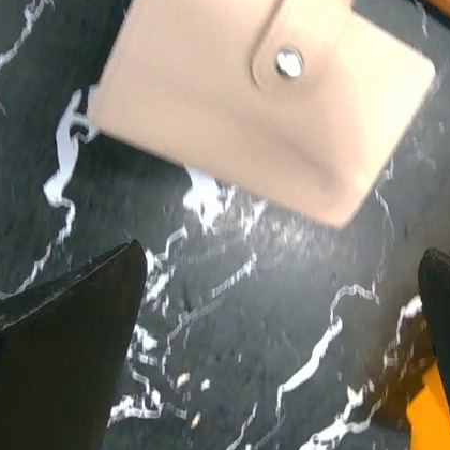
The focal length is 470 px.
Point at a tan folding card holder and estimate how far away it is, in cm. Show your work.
Location: (260, 87)
Endpoints: (127, 13), (406, 127)
Size in the image = √((406 - 127)² + (127 - 13)²) = 301 px
Physical size ≈ 10.4 cm
Distance = focal length × physical size / size in the image = 470 × 10.4 / 301 = 16.2 cm
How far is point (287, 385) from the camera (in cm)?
23.9
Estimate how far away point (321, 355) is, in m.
0.235
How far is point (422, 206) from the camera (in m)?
0.211
